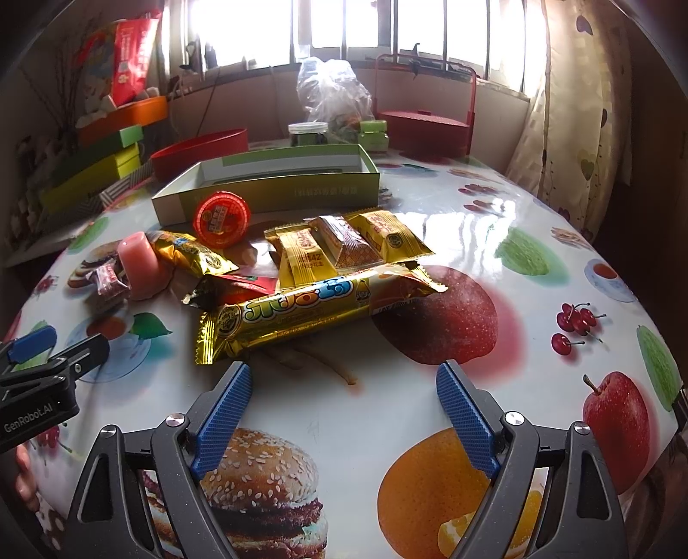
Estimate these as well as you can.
<question>Poking the long gold snack bar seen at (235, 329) so it moves toward the image's vertical centre line: right or left side?</question>
<answer>left</answer>
<question>If this photo were rotated 180 degrees, which side would the long gold snack bar be on, left or right?</question>
<answer>right</answer>
<question>Starting a slow upward pan at the bottom of the picture, which would a viewer see before the other: the long gold snack bar or the jar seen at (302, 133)?</question>
<answer>the long gold snack bar</answer>
<question>In a nearest-first ordering of the long gold snack bar and the jar by distance from the camera, would placing the jar first be wrong or correct?</question>
<answer>wrong</answer>
<question>A laser rangefinder at the camera fires one pulse that strikes both the jar and the long gold snack bar. Does the reflection off the jar come back later?</question>
<answer>yes</answer>
